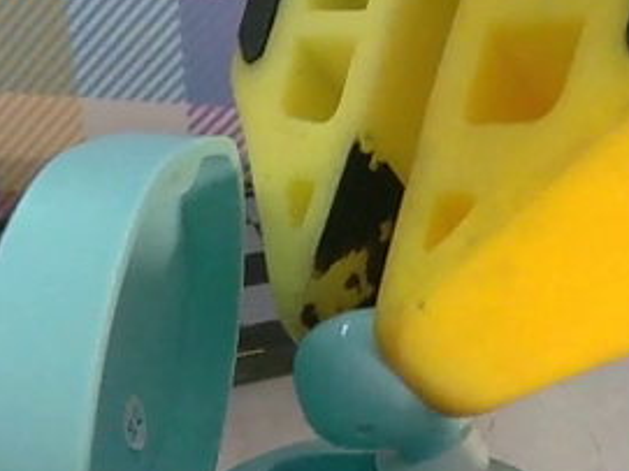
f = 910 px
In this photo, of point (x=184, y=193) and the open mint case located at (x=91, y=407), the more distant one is point (x=184, y=193).
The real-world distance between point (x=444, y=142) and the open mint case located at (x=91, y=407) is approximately four centimetres.
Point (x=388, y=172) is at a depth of ten centimetres.
